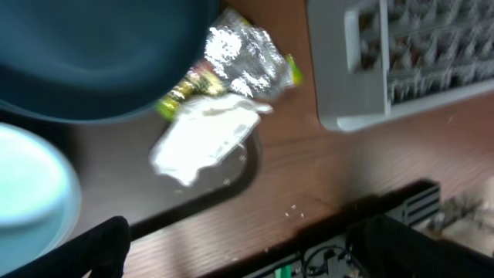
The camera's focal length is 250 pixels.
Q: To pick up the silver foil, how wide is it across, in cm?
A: 6.5 cm.
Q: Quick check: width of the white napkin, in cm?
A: 7.2 cm.
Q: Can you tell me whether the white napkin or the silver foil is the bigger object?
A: The white napkin.
